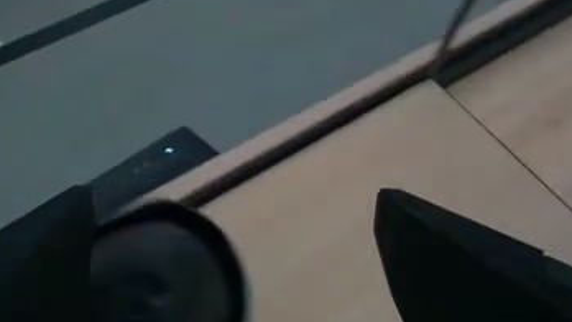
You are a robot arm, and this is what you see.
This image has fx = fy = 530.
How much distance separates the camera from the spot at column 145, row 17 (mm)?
I'd say 1531 mm.
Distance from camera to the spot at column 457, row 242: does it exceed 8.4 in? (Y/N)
N.
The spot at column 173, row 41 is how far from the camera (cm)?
149.7 cm or so.
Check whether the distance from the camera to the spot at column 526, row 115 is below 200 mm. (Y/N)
N.
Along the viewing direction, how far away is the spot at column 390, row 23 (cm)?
162.4 cm or so.
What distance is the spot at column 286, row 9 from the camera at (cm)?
160.9 cm, roughly.
